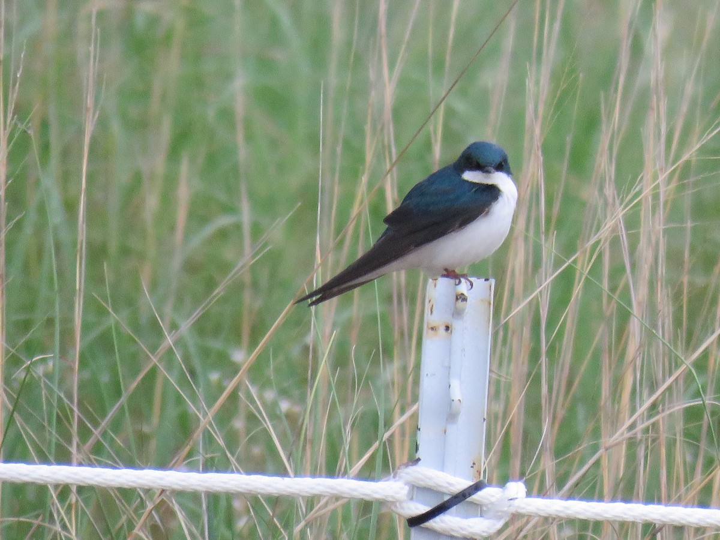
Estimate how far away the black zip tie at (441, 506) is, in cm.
794.3
